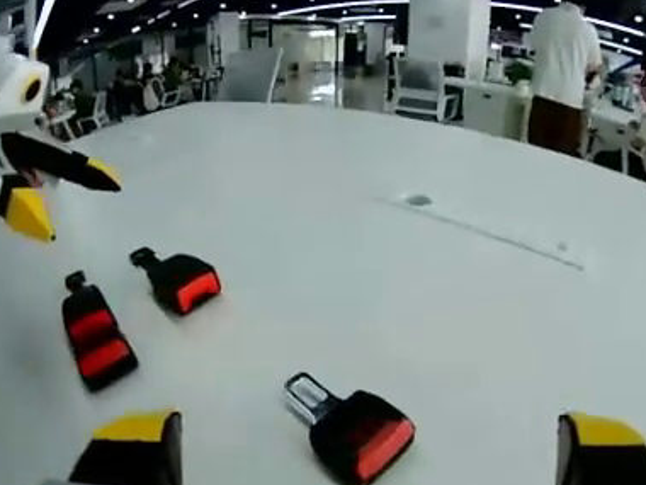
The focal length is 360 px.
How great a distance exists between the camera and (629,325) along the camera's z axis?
0.842ft

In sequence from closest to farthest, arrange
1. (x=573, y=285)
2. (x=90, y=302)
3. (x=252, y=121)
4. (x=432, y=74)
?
(x=90, y=302)
(x=573, y=285)
(x=252, y=121)
(x=432, y=74)

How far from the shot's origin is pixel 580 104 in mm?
1931

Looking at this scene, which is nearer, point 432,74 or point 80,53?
point 432,74

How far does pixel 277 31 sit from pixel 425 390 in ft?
23.47

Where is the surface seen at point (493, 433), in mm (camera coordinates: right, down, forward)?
(111, 126, 193)

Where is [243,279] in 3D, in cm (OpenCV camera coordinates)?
(-8.0, 3.7, 35.7)

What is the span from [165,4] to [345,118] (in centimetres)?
710.8

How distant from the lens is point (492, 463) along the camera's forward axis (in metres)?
0.17

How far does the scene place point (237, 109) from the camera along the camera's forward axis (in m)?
1.39

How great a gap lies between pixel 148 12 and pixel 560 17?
7175 mm

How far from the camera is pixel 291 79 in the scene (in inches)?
231.06

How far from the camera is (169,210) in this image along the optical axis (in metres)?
0.52

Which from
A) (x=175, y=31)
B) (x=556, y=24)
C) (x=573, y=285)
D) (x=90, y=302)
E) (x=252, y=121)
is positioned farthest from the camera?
(x=175, y=31)

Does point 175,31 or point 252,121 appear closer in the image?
point 252,121

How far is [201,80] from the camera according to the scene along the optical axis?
5470 millimetres

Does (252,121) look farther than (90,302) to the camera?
Yes

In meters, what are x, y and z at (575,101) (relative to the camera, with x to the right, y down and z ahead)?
(1.737, -1.030, 1.925)

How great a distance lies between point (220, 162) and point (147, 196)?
7.59 inches

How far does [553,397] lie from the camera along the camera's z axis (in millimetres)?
209

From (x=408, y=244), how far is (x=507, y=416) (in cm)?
23.7

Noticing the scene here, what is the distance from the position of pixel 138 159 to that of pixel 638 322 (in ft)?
3.35

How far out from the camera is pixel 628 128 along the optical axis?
73.79 inches
